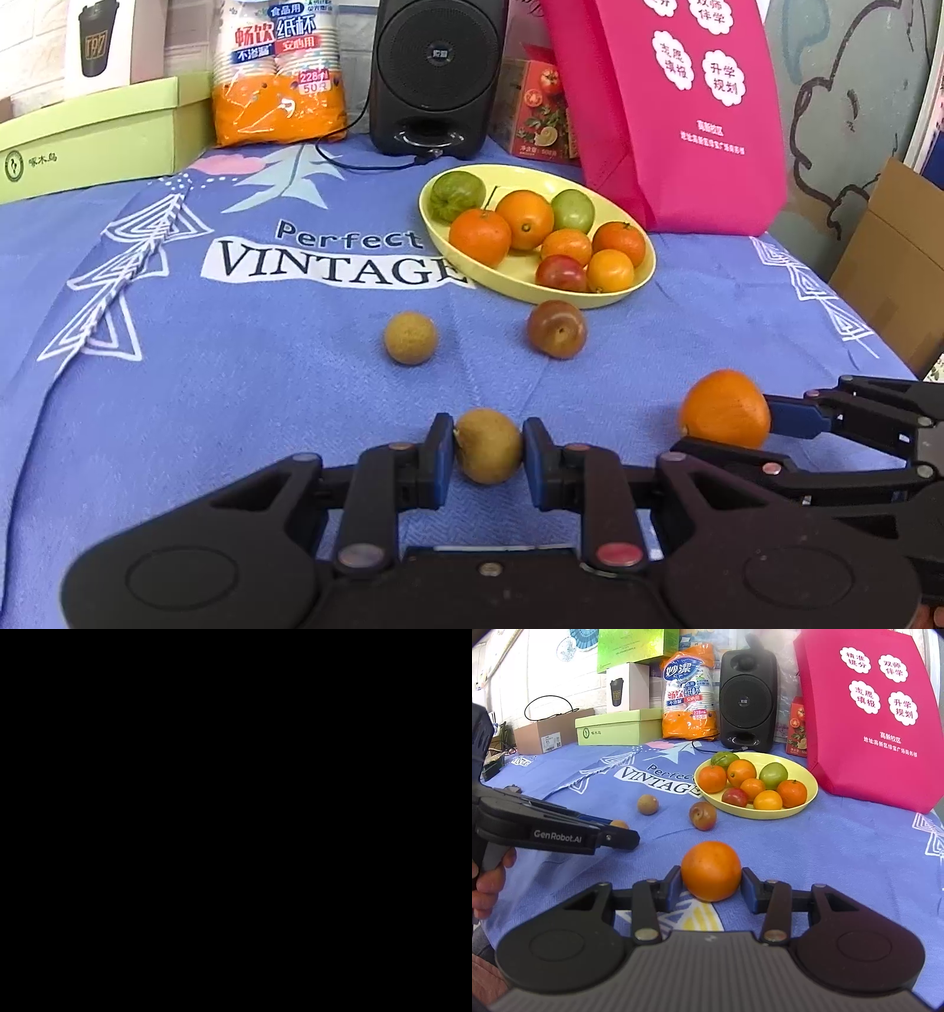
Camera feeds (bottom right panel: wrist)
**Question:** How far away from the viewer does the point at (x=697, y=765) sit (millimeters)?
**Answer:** 392 millimeters.

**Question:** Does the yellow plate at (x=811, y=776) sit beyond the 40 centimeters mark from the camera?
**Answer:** no

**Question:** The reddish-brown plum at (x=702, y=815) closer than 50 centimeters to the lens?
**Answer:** yes

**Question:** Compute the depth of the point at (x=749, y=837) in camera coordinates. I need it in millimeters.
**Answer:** I'd say 224 millimeters.

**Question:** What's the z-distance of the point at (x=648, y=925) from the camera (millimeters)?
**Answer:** Maybe 61 millimeters.

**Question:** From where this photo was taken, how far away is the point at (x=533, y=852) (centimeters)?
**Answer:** 18.7 centimeters.

